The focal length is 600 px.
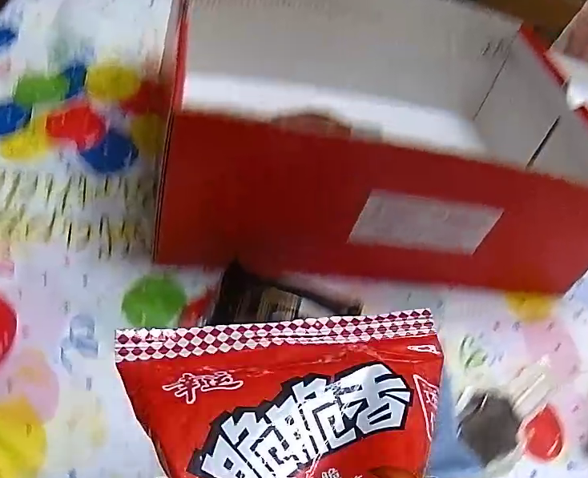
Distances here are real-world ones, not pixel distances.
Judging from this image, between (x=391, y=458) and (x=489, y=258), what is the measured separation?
0.768ft

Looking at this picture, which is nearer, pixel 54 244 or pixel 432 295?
pixel 54 244

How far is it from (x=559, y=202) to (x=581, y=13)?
798 millimetres

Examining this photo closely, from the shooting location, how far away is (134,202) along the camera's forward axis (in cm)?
35.6

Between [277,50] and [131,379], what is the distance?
0.36 metres

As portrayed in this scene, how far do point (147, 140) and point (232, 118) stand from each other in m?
0.16

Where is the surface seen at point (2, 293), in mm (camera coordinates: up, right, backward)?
(-24, -154, -291)

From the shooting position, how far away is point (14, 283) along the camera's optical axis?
29.7 cm

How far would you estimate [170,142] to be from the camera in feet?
0.86

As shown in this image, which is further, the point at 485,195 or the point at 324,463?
the point at 485,195

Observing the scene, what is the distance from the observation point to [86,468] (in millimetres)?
240

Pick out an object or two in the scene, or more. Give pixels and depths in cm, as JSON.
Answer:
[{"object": "red chip bag", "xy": [296, 471], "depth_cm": 13.9}]

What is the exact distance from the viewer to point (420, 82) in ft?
1.64

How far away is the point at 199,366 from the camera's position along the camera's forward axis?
0.515 ft

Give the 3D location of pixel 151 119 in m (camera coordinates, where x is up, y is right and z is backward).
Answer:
(0.087, -0.101, -0.416)

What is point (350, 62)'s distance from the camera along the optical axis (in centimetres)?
48.0

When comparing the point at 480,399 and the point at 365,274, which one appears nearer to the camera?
the point at 480,399

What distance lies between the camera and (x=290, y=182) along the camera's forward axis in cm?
28.8
